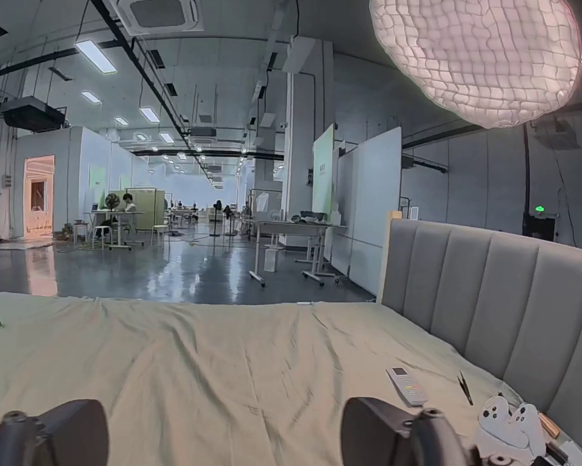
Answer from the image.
Estimate the camera's range to pixel (x=245, y=92). In m, please. Answer: 7.22 meters or so.
Has pixel (x=243, y=254) got more than 2 meters of space between it and the camera? True or false? Answer: True.
which of pixel (x=37, y=213) and pixel (x=254, y=391) does the camera see from farther away Answer: Pixel (x=37, y=213) is deeper.
Looking at this photo, what's the depth of pixel (x=455, y=300) (m)? Answer: 0.74 meters from the camera.
